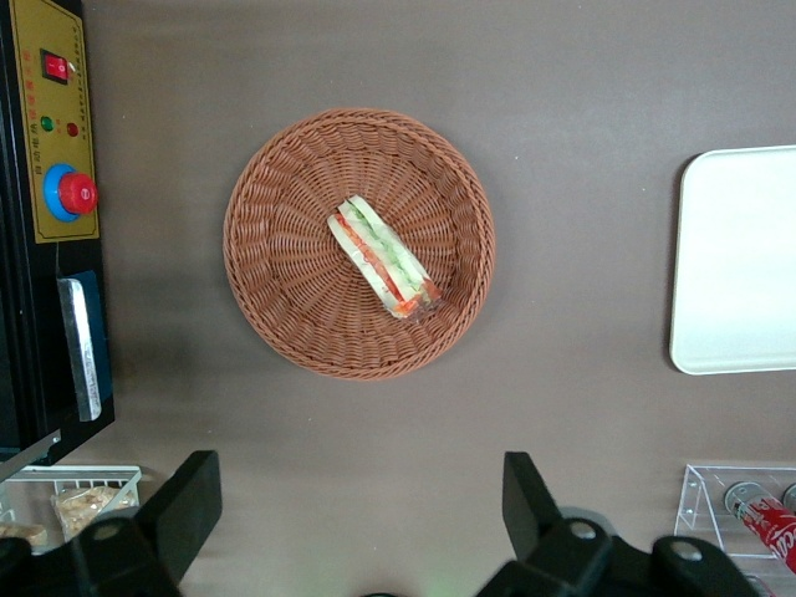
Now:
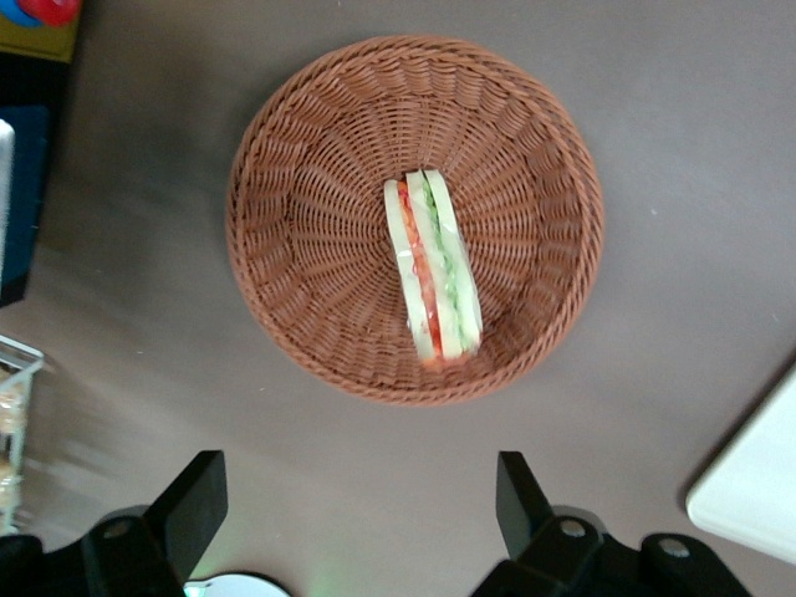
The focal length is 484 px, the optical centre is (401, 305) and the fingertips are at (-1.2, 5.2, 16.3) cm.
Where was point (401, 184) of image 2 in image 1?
[337, 215]
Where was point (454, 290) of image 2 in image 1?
[395, 258]
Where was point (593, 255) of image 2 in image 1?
[482, 200]
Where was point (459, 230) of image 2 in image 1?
[389, 226]
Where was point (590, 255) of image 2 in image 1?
[480, 201]
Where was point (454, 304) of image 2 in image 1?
[398, 266]
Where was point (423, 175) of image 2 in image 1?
[348, 202]
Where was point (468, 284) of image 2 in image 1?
[403, 251]
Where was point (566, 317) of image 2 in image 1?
[487, 251]
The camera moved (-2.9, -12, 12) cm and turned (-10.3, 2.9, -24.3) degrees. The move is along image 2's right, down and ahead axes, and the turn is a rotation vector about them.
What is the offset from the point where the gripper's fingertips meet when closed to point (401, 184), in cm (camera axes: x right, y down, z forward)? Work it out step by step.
In image 1: (337, 215)
Lens distortion: small
Without the rotation = (337, 215) rotated by (10.3, -2.9, 24.3) degrees = (373, 97)
Shift in y = 97 - 184 = -87 px
Pixels from centre = 97 - 305 = -208 px
Depth = (focal length * move down - pixels from centre * move ahead) / shift = (484 * (-12) - (-208) * 12) / (-87) = (-5808 - (-2496)) / (-87) = -3312 / (-87) = 38.1 cm
Right of the camera = (x - centre x) * depth / focal length = (401 - 401) * 38.1 / 484 = 0.0 cm
Down from the camera = (y - centre y) * depth / focal length = (184 - 305) * 38.1 / 484 = -9.5 cm
Offset = (right, down, depth) - fingertips = (0.0, -9.5, 38.1) - (-1.2, 5.2, 16.3) = (1.2, -14.7, 21.8) cm
Between the fingers? no
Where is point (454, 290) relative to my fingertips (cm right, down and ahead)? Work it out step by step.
In image 1: (395, 258)
Lens distortion: small
Without the rotation = (395, 258) rotated by (10.3, -2.9, 24.3) degrees = (410, 167)
Shift in y = 167 - 290 = -123 px
Pixels from centre = 167 - 305 = -138 px
Depth = (focal length * move down - pixels from centre * move ahead) / shift = (484 * (-12) - (-138) * 12) / (-123) = (-5808 - (-1656)) / (-123) = -4152 / (-123) = 33.8 cm
Right of the camera = (x - centre x) * depth / focal length = (454 - 401) * 33.8 / 484 = 3.7 cm
Down from the camera = (y - centre y) * depth / focal length = (290 - 305) * 33.8 / 484 = -1.0 cm
Offset = (right, down, depth) - fingertips = (3.7, -1.0, 33.8) - (-1.2, 5.2, 16.3) = (4.9, -6.2, 17.5) cm
Between the fingers? no
